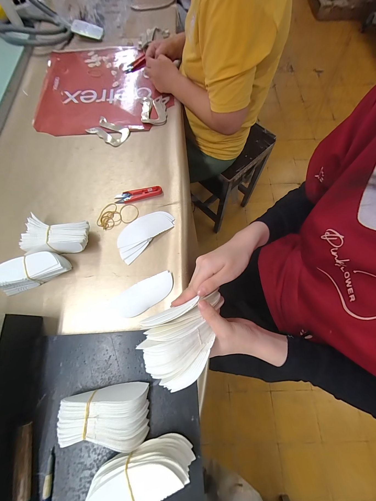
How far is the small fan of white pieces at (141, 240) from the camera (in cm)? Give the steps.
Edges: (120, 257), (170, 214)
Physical size ~ 15.3 cm
Size in pixels = sqrt((170 - 120)**2 + (257 - 214)**2) = 66 px
Focal length ~ 200 px
Depth = focal length * physical size / size in pixels = 200 * 15.3 / 66 = 46.4 cm
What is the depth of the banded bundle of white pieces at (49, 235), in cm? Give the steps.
Edges: (21, 233), (87, 243)
Physical size ~ 14.7 cm
Size in pixels = sqrt((87 - 21)**2 + (243 - 233)**2) = 67 px
Depth = focal length * physical size / size in pixels = 200 * 14.7 / 67 = 43.9 cm
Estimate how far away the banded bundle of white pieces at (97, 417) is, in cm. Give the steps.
Edges: (57, 419), (148, 419)
Physical size ~ 14.2 cm
Size in pixels = 148 - 57 = 91 px
Depth = focal length * physical size / size in pixels = 200 * 14.2 / 91 = 31.2 cm
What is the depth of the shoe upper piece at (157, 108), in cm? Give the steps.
Edges: (159, 96), (159, 125)
Physical size ~ 8.8 cm
Size in pixels = 125 - 96 = 29 px
Depth = focal length * physical size / size in pixels = 200 * 8.8 / 29 = 60.7 cm
